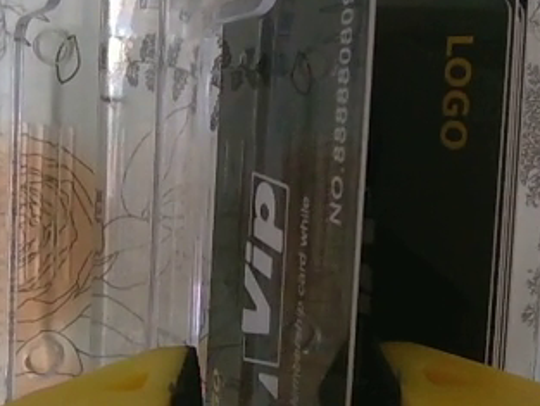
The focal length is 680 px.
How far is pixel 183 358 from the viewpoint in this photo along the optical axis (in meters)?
0.088

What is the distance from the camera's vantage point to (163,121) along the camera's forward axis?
142 millimetres

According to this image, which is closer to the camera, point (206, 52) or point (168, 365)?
point (168, 365)

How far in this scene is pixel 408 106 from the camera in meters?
0.096

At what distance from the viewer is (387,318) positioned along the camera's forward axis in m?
0.098

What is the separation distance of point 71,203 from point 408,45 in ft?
0.247

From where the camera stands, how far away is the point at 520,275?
209 millimetres

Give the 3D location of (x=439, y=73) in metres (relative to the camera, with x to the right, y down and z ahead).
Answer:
(0.024, -0.019, 0.094)

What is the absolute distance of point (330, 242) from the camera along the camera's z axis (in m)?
0.085

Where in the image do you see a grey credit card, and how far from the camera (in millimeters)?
(290,206), 87 millimeters

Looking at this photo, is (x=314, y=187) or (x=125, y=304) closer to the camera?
(x=314, y=187)

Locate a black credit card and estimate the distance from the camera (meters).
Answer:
(461, 170), 0.095 meters

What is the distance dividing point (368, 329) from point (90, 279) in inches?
2.61

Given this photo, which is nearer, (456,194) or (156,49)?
(456,194)

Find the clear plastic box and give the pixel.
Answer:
[66,31]

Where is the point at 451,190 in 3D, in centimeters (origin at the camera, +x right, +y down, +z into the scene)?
(2.6, -0.2, 9.6)

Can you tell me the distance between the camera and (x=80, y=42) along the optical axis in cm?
13.1

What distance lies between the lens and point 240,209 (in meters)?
0.095

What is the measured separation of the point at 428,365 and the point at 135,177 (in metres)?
0.078

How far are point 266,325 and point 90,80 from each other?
68 mm
